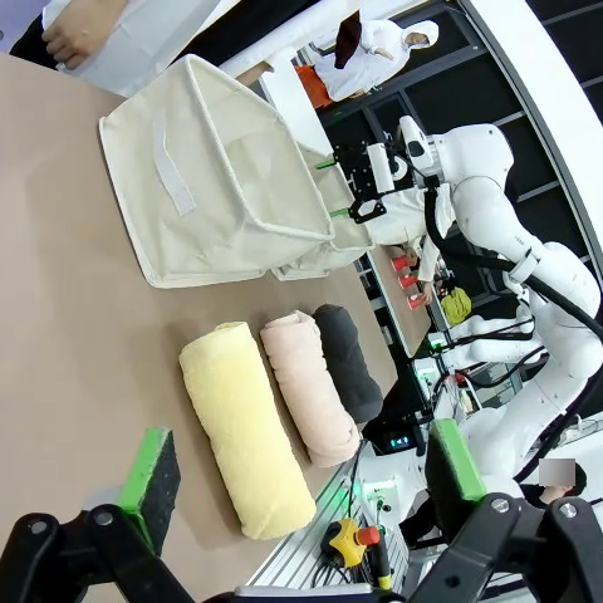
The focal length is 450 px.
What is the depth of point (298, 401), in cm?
59.7
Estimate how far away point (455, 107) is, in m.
4.250
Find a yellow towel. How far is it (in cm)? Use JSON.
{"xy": [248, 429], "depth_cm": 42.3}
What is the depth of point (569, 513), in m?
0.086
